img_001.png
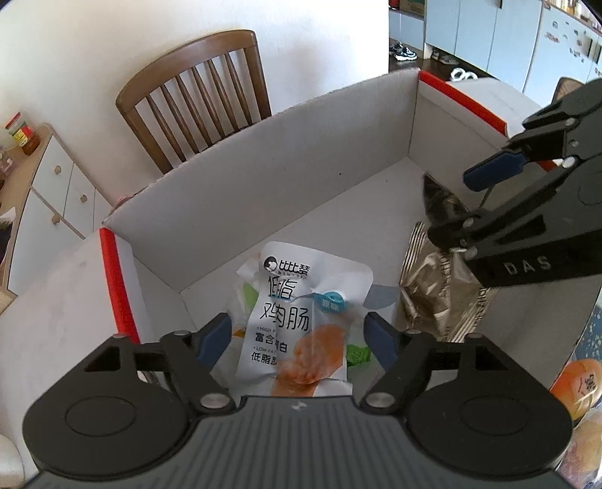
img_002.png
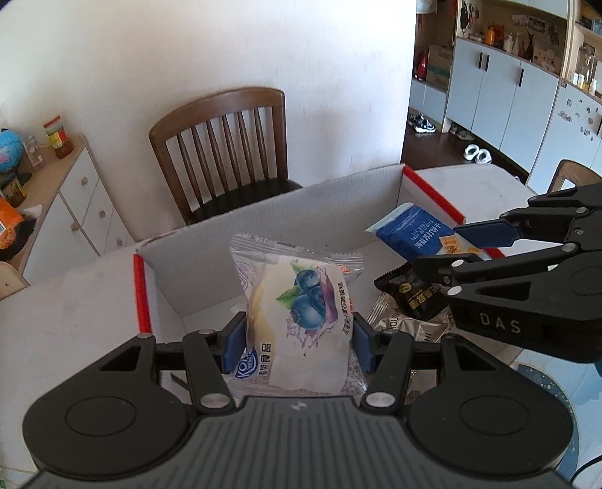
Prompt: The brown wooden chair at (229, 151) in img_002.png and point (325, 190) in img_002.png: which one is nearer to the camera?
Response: point (325, 190) in img_002.png

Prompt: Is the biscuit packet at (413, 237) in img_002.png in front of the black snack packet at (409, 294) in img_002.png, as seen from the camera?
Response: yes

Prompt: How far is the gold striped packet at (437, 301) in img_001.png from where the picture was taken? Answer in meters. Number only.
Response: 0.158

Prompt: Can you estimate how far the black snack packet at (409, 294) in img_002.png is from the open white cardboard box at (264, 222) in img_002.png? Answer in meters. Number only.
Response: 0.153

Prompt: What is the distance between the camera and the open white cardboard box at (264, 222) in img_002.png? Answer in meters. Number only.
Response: 0.248

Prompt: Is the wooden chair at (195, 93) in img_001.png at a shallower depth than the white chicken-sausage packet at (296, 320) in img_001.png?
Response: no

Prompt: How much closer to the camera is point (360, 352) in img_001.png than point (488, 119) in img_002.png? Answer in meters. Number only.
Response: 1.516

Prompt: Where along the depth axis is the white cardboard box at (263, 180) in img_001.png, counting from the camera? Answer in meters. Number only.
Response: 0.198

